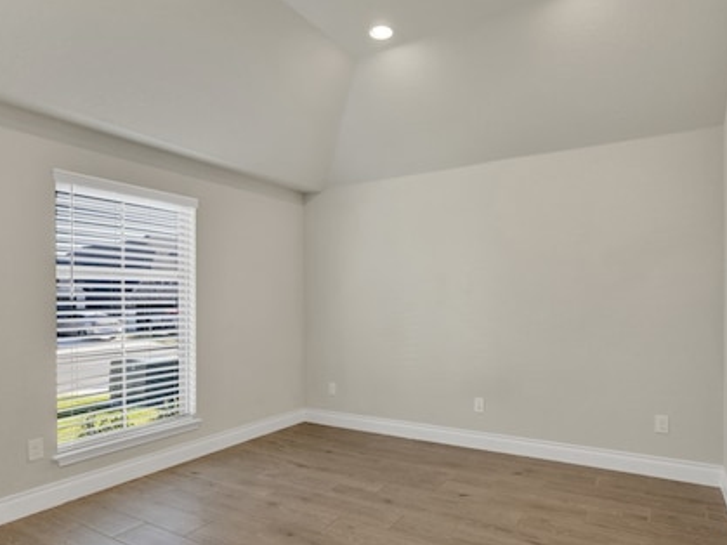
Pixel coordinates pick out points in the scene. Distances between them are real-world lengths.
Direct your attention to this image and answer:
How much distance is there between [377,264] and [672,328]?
2410 mm

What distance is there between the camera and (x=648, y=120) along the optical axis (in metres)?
3.13

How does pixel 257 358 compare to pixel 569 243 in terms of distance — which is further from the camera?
pixel 257 358

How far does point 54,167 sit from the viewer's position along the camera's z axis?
293 cm

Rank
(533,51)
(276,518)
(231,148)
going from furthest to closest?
(231,148) → (533,51) → (276,518)

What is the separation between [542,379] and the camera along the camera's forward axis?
11.5 feet

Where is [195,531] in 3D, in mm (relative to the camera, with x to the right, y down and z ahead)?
(-905, 1407, 2442)

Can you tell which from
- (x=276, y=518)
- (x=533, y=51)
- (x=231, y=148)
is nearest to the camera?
(x=276, y=518)

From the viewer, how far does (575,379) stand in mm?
3378

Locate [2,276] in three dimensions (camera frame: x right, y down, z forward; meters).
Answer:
(-2.05, 0.03, 2.68)

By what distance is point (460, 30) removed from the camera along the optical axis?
310cm

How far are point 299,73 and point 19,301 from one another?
92.2 inches

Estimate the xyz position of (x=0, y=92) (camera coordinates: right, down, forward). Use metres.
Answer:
(-1.95, -0.96, 2.60)

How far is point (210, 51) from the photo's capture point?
294 centimetres

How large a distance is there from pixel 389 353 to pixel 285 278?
1283 millimetres

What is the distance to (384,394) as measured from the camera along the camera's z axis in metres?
4.25

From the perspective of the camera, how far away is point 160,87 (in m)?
2.96

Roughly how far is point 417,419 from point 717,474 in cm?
218

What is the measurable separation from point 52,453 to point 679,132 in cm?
455

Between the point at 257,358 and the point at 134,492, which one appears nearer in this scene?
the point at 134,492

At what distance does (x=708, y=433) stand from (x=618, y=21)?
2.67 metres

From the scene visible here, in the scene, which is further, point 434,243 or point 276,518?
point 434,243

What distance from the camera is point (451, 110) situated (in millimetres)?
3608
